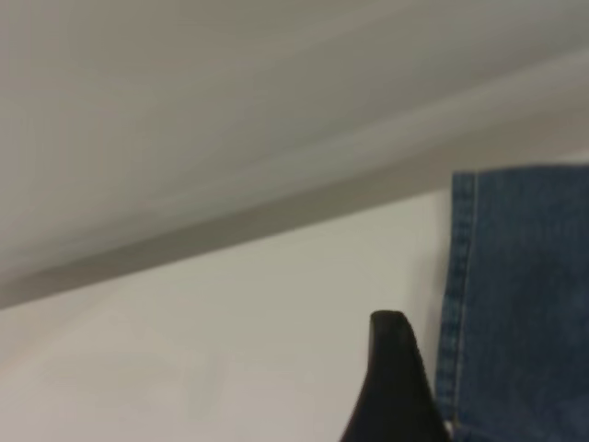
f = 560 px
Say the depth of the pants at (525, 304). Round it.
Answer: Somewhere near 40 centimetres.
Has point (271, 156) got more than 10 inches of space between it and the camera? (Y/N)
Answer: Y
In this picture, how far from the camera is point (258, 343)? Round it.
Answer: Maybe 47 centimetres.
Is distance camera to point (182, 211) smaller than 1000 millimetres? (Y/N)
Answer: Y
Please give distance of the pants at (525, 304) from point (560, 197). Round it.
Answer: Best guess: 8 centimetres.
